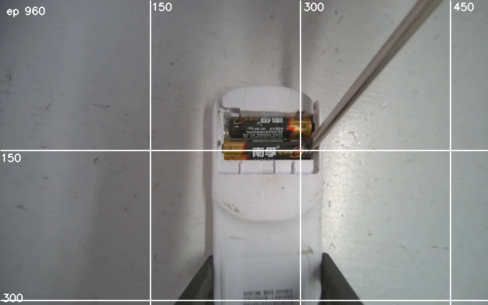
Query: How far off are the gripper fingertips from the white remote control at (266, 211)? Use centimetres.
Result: 3.5cm
